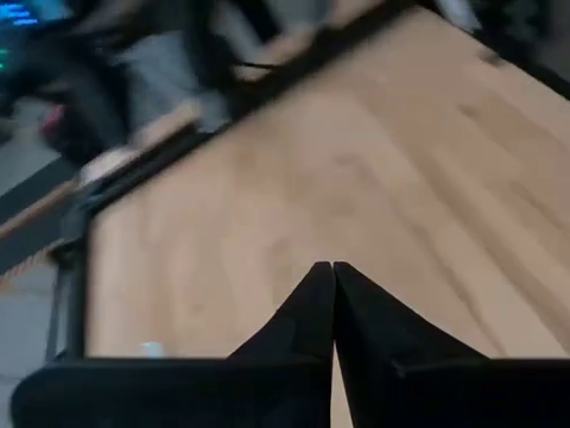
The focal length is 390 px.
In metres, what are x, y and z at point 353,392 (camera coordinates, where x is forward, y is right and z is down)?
(0.084, 0.015, 0.040)

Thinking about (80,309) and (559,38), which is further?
(80,309)

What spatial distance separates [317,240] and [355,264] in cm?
6.3

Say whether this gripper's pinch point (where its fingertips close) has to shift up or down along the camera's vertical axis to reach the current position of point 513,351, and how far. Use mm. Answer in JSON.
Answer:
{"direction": "down", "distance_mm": 100}

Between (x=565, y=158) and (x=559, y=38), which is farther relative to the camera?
(x=559, y=38)

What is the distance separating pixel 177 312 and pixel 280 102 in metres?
0.384

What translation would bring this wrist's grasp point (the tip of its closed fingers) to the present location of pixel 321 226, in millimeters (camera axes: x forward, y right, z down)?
(386, 34, -4)

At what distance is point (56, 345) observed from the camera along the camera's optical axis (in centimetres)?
59.0

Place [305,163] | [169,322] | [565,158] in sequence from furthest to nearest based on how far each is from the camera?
[305,163], [169,322], [565,158]

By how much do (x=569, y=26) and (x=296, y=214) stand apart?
0.458 meters

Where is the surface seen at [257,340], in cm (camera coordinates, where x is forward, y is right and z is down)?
(6.4, -0.5, 2.1)

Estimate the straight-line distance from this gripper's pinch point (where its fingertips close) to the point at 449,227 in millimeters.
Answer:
349

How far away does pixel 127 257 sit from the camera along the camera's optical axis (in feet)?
2.105

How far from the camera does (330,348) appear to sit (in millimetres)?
62

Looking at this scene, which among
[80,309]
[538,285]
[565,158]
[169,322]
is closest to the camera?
[538,285]

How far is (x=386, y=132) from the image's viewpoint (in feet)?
1.727

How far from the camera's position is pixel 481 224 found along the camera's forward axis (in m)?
0.400

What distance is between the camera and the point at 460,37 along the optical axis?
558mm

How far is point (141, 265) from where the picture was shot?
615mm

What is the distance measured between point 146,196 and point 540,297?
0.618 m

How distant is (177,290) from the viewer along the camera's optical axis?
1.808ft

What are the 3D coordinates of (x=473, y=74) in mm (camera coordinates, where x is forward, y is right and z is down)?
(511, 254, -188)

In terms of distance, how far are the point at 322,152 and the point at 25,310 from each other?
2.318 metres

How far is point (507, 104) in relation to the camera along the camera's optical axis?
462 mm

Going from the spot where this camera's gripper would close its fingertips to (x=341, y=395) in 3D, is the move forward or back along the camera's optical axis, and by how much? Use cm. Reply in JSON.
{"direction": "forward", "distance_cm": 26.6}

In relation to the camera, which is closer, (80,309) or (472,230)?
(472,230)

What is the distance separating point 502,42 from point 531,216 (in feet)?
0.893
